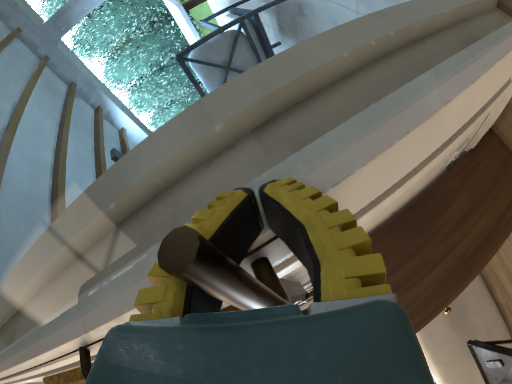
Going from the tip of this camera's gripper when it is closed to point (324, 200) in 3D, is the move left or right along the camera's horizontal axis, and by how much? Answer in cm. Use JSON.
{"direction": "right", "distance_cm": 2.6}

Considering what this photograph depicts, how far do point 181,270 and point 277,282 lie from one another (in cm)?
11.5

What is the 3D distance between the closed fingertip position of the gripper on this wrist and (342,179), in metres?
0.07

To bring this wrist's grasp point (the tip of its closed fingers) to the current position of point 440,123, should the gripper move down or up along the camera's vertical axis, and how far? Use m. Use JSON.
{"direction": "up", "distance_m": 0.072}

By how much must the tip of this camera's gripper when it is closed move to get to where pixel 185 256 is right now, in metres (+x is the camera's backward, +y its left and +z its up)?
(0.076, 0.023, -0.009)

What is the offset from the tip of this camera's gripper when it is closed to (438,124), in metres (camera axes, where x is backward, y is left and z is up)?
(-0.032, -0.163, 0.070)

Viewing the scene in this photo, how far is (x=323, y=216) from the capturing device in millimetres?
91

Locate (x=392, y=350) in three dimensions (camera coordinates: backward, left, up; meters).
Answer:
(-0.032, -0.024, -0.028)

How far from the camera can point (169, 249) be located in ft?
0.22

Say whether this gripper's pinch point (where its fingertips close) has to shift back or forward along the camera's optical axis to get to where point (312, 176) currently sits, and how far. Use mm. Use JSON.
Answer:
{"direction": "forward", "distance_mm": 36}

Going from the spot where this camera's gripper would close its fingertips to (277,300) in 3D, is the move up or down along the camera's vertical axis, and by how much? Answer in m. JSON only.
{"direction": "down", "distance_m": 0.047}

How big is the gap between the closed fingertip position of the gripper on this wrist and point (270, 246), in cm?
4.7

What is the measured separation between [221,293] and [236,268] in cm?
1.1

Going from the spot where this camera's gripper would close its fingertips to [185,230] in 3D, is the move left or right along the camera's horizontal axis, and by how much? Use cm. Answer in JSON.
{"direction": "left", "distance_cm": 2.4}

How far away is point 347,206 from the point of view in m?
0.19

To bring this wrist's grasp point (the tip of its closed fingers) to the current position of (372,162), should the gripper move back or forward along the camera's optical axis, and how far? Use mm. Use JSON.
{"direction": "forward", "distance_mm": 24}

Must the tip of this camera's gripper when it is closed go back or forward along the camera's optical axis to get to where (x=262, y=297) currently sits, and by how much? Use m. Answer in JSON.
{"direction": "back", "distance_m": 0.039}

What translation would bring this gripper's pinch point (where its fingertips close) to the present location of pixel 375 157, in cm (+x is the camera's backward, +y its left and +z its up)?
(-2.3, -8.5, 3.4)

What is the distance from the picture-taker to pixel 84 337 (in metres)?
0.18
